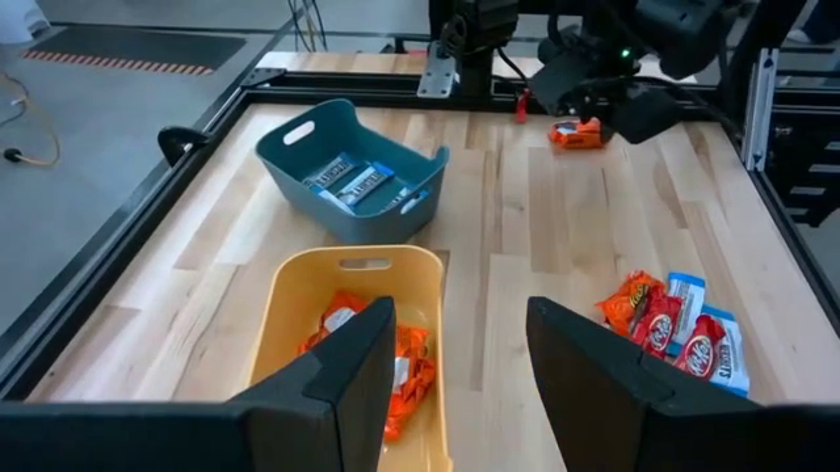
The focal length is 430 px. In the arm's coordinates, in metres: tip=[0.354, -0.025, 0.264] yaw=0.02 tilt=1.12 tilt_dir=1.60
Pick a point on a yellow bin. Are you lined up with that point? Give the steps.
Yellow bin: at (295, 299)
Spot straight below the gripper: below the image
Error right in the image ≈ -0.130 m
Error up in the image ≈ 0.165 m
Image right, in the arm's axes = (cos(yaw), sin(yaw)) = (cos(0.02), sin(0.02)) = (1.000, 0.020)
Image up, in the arm's axes = (-sin(yaw), cos(yaw)) = (-0.020, 1.000)
Move = error right × image right + error up × image up = -0.130 × (1.000, 0.020) + 0.165 × (-0.020, 1.000) = (-0.133, 0.162) m
New position = tip + move = (0.354, -0.025) + (-0.133, 0.162) = (0.221, 0.137) m
Distance to move = √((-0.133)² + 0.162²) = 0.210 m
Lined up (within 0.02 m)? 0.210 ≥ 0.02, so no
